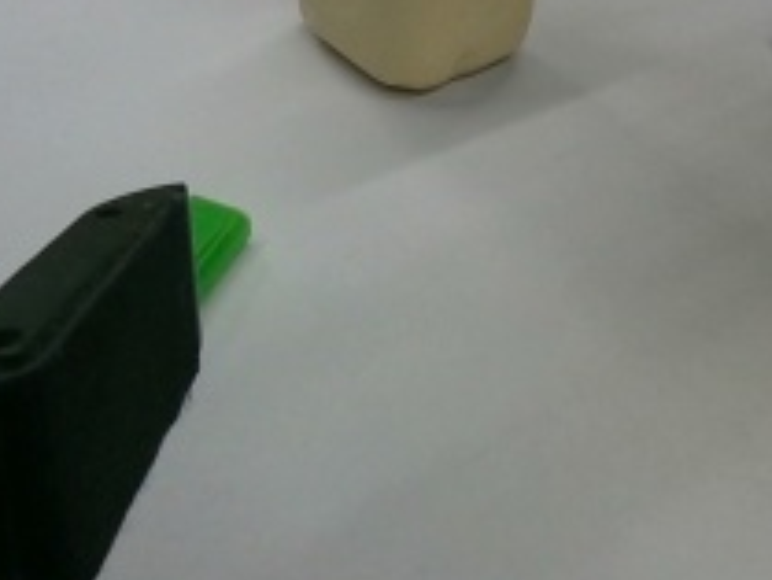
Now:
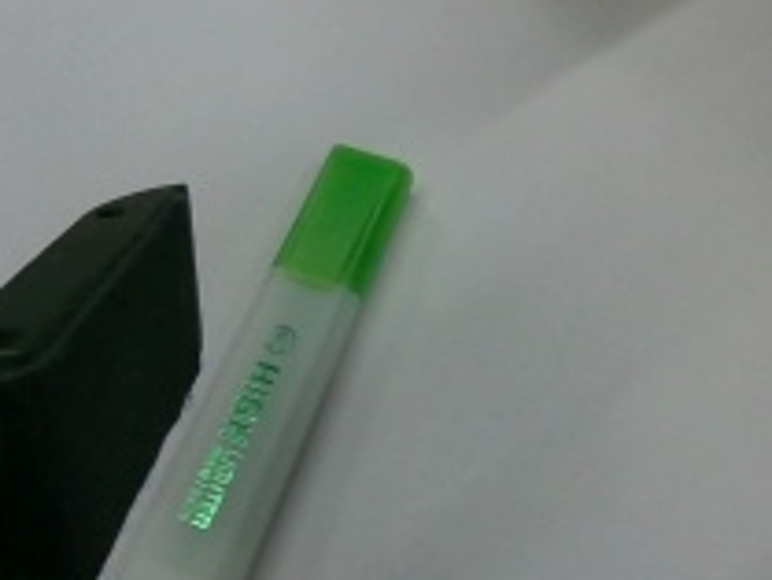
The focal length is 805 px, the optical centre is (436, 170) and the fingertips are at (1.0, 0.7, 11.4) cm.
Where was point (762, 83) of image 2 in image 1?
[561, 187]
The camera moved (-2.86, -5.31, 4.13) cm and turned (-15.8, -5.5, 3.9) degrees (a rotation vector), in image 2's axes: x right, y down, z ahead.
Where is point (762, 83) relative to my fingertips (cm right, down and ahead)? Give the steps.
Same point in image 1: (561, 187)
Lens distortion: small
Without the rotation = (561, 187) rotated by (15.8, 5.5, -3.9) degrees = (641, -54)
Parallax in y = -54 - 83 = -137 px
Pixels from centre = -54 - 170 = -224 px
Depth = (focal length × move down - pixels from centre × move ahead) / parallax = (805 × (-5.31) - (-224) × 4.13) / (-137) = (-4274.55 - (-925.12)) / (-137) = -3349.43 / (-137) = 24.4 cm
Right of the camera = (x - centre x) × depth / focal length = (762 - 436) × 24.4 / 805 = 9.9 cm
Down from the camera = (y - centre y) × depth / focal length = (83 - 170) × 24.4 / 805 = -2.6 cm
Offset = (right, down, depth) - fingertips = (9.9, -2.6, 24.4) - (1.0, 0.7, 11.4) = (8.9, -3.3, 13.0) cm
Between the fingers? no
